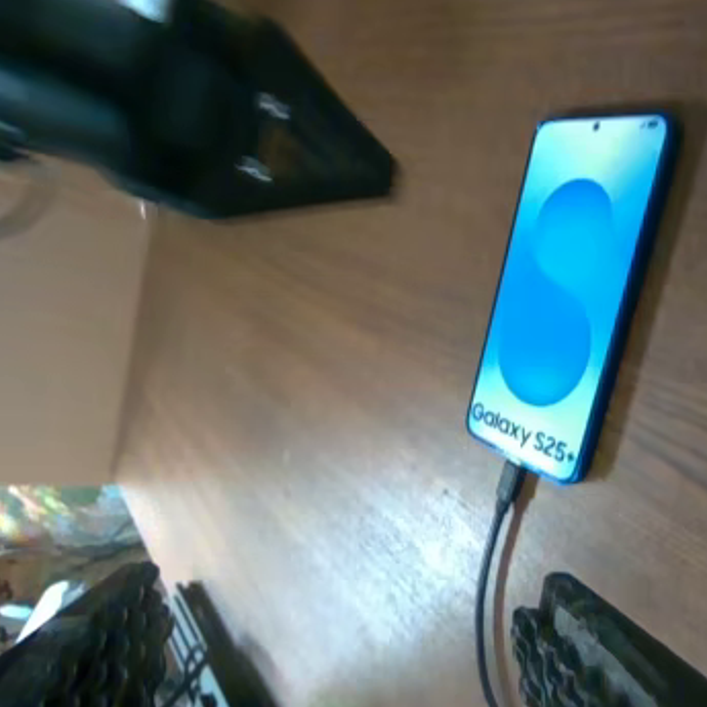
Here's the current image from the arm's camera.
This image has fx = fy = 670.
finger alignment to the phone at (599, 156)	Right by 11 centimeters, up by 3 centimeters.
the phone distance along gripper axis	23 centimeters.
